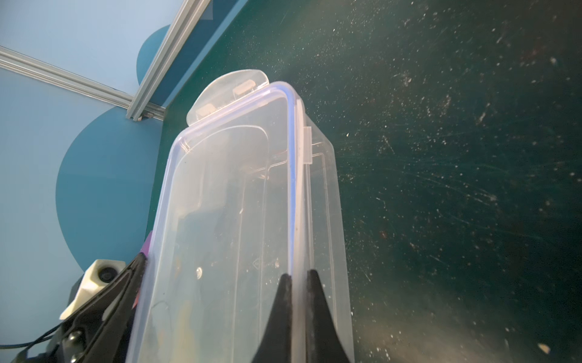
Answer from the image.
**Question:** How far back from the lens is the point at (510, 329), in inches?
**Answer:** 4.1 in.

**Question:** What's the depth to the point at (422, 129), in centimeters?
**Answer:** 14.9 cm.

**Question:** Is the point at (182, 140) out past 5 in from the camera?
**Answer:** Yep.

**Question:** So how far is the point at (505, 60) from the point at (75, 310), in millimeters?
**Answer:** 343 mm.

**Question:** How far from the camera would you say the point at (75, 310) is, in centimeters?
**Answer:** 15.9 cm.

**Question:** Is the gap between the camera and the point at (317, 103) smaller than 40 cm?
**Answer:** Yep.

